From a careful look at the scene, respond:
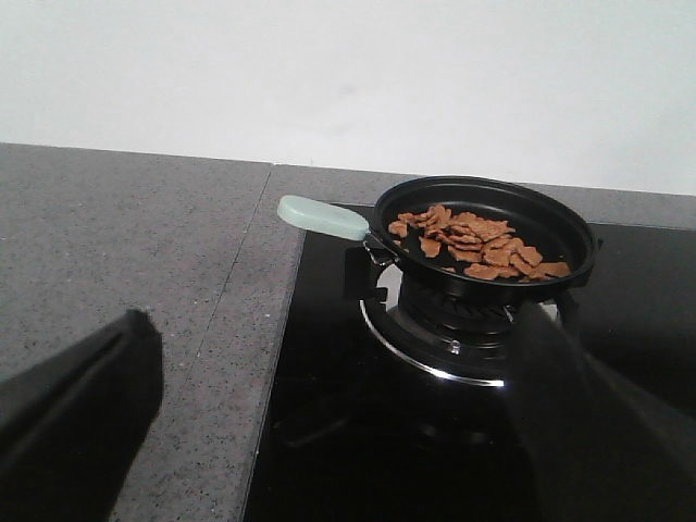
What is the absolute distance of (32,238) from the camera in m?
0.511

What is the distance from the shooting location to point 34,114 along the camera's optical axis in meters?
0.668

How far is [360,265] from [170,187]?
30.3cm

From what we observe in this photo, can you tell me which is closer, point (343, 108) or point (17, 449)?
point (17, 449)

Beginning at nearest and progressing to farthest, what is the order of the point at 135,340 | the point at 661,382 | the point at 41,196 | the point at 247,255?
the point at 135,340
the point at 661,382
the point at 247,255
the point at 41,196

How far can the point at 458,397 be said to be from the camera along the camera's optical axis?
37.2cm

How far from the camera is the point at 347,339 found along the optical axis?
0.415m

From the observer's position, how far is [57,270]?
1.551ft

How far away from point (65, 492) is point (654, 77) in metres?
0.691

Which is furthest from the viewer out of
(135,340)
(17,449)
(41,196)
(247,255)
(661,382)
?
(41,196)

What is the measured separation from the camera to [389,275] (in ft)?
1.478

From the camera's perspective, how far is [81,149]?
686 millimetres

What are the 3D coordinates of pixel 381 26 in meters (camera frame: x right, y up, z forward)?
(0.036, 0.233, 0.593)

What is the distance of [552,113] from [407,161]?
180 millimetres

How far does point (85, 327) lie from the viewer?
413 mm

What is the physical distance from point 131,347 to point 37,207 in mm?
554

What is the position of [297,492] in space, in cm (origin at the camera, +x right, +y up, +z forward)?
(-2.9, -14.6, 30.7)

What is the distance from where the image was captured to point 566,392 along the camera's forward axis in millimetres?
87

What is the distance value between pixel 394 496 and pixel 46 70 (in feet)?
2.010

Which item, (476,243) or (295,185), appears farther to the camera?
(295,185)

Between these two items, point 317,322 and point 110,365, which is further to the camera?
point 317,322

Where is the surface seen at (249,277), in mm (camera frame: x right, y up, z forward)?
(-90, -37, 480)

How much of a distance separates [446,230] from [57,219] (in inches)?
15.40
